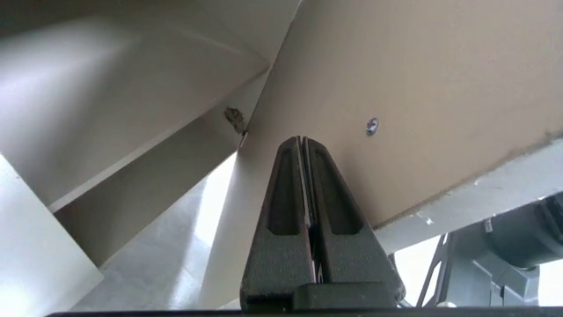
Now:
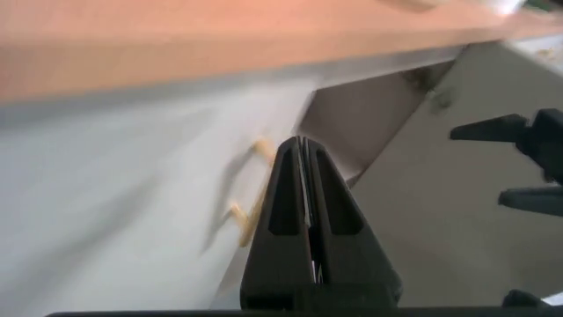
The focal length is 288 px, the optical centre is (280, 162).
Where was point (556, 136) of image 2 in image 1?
out of view
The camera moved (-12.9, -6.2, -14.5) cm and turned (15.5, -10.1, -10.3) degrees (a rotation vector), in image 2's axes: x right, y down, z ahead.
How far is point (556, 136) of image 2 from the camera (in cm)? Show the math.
In image 1: out of view, so can't triangulate
Estimated depth ≈ 27.6 cm
